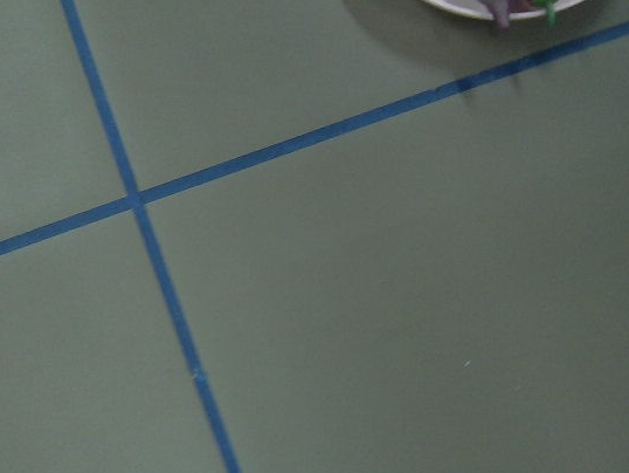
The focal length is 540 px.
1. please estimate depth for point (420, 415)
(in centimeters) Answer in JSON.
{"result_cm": 38.1}
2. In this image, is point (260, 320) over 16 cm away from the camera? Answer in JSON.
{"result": true}
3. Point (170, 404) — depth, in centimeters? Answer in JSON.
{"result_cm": 39.1}
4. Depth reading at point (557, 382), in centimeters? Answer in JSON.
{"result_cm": 37.8}
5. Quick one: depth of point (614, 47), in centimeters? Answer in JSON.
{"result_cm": 39.3}
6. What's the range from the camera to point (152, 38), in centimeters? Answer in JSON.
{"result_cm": 41.1}
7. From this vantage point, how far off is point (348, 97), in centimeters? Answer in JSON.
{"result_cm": 40.0}
